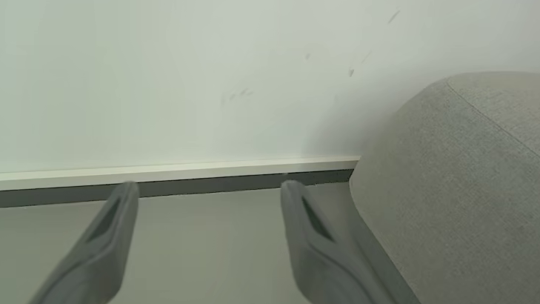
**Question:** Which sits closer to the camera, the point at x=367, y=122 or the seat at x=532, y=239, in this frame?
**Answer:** The seat at x=532, y=239.

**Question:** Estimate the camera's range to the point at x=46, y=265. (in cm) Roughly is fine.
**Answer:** 45 cm.

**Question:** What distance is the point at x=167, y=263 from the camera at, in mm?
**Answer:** 513 mm.

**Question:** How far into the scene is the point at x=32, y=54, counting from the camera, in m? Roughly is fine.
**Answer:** 0.39 m.

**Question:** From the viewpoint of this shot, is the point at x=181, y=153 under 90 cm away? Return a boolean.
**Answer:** True

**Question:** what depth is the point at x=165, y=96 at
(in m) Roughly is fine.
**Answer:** 0.49 m.

